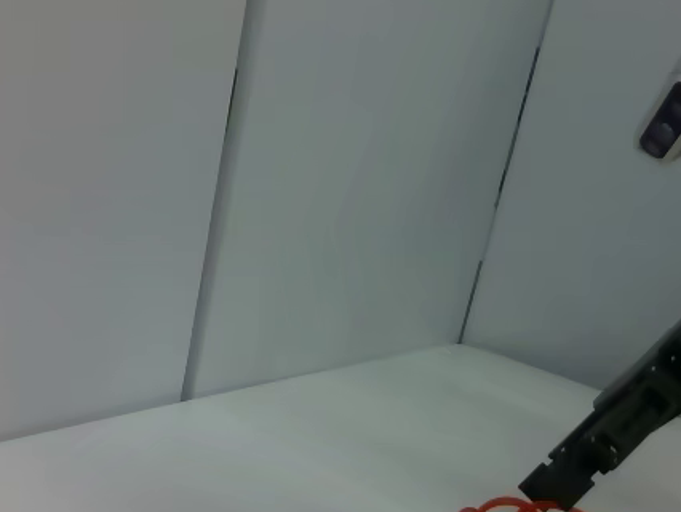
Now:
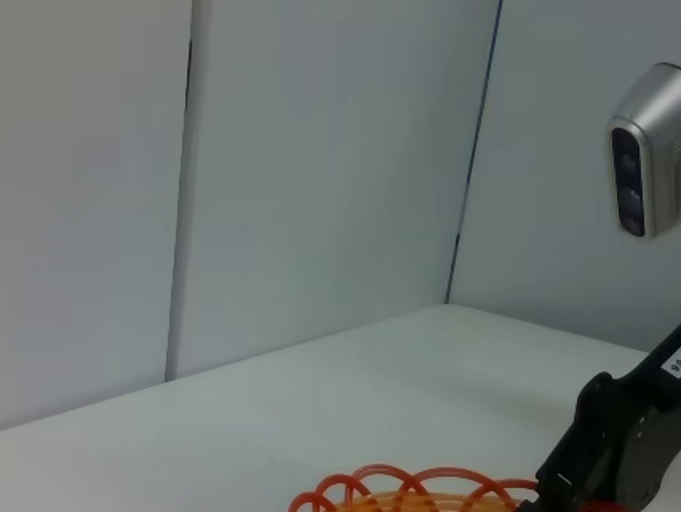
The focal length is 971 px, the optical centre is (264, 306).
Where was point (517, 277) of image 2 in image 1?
[533, 322]
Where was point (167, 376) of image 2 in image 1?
[183, 395]
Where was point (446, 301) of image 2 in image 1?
[460, 341]
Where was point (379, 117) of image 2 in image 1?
[411, 155]
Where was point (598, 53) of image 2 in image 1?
[631, 108]
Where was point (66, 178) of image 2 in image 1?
[106, 194]
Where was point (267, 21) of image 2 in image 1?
[313, 54]
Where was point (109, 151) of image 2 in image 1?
[150, 170]
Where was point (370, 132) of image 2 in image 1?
[401, 168]
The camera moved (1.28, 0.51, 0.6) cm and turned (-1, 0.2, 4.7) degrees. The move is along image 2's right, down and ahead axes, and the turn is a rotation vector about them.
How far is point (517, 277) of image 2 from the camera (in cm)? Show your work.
Same point in image 1: (533, 322)
Lens distortion: small
Corrected for the turn = (533, 322) rotated by (1, -0.2, -4.7) degrees = (529, 283)
Shift in x = 529 - 517 = 12 px
Pixels from centre = 529 - 264 = 265 px
Depth = (focal length * move right - pixels from centre * move ahead) / shift = (971 * 1.28 - 265 * 0.6) / 12 = (1242.88 - 159) / 12 = 1083.88 / 12 = 90.3 cm
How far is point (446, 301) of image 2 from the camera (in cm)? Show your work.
Same point in image 1: (460, 341)
Lens distortion: small
Corrected for the turn = (460, 341) rotated by (1, -0.2, -4.7) degrees = (458, 308)
Shift in x = 458 - 446 = 12 px
Pixels from centre = 458 - 264 = 194 px
Depth = (focal length * move right - pixels from centre * move ahead) / shift = (971 * 1.28 - 194 * 0.6) / 12 = (1242.88 - 116.4) / 12 = 1126.48 / 12 = 93.9 cm
